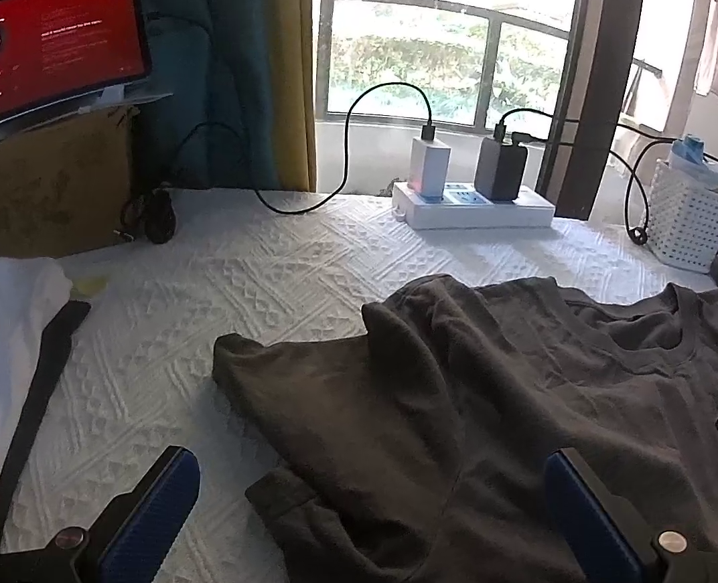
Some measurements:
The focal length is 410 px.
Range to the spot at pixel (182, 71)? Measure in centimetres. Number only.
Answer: 37.8
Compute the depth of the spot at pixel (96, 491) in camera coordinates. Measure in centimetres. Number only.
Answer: 15.8
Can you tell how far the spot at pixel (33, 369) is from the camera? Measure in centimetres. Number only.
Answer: 19.2
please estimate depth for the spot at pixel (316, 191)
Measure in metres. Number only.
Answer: 0.501
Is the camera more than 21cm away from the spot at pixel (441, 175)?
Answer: Yes
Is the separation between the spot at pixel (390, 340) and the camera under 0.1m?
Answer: No
